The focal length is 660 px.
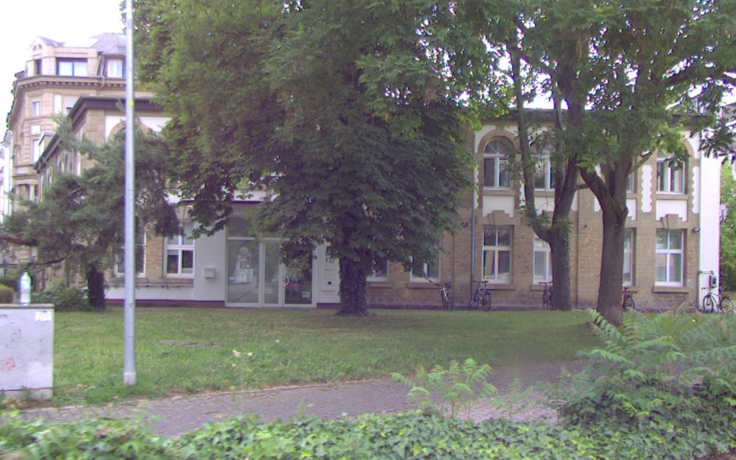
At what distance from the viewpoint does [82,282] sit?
78.2ft

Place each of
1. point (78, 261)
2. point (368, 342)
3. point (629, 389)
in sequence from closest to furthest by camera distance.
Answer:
1. point (629, 389)
2. point (368, 342)
3. point (78, 261)

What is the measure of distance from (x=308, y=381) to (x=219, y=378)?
104 cm

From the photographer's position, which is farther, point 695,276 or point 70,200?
point 695,276

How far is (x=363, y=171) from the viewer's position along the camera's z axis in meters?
12.9

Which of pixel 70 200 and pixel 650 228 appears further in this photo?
pixel 650 228

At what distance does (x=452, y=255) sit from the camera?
1048 inches

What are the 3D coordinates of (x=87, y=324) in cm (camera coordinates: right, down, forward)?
(-600, 194, 1386)

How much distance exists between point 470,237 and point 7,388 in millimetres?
21689

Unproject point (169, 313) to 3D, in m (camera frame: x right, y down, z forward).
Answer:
(-5.10, 2.05, 16.71)

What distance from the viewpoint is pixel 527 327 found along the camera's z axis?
13.3m

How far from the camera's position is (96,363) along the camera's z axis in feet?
27.1

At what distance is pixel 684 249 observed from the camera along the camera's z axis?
27.4 metres

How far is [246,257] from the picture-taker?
26.1 meters

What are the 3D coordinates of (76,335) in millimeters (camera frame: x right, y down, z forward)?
(-5207, 1817, 11597)

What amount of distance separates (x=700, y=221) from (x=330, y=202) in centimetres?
2049

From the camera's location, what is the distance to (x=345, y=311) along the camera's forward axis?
18.1 metres

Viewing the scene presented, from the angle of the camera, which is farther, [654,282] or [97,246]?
[654,282]

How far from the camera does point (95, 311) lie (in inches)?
698

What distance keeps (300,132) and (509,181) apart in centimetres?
1754

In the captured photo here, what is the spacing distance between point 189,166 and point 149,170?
115 centimetres

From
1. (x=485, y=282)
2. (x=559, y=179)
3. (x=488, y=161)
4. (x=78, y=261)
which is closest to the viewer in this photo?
(x=78, y=261)

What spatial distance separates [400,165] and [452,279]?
13.2 m
